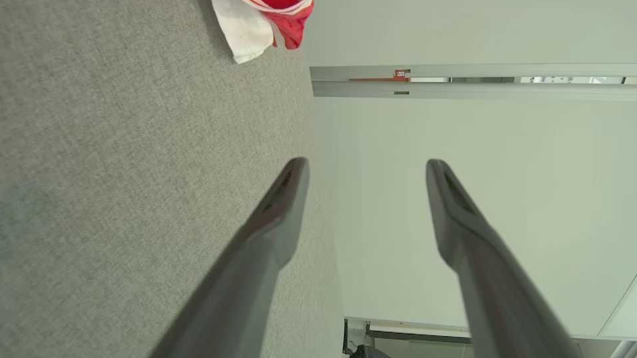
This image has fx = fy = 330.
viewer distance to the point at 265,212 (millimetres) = 85
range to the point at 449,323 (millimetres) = 1235
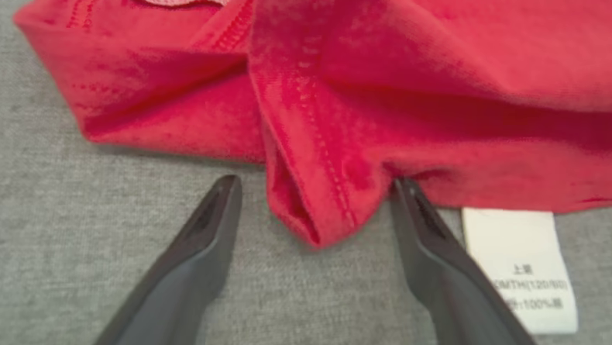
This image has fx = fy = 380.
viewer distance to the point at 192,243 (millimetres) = 79
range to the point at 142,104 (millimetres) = 94
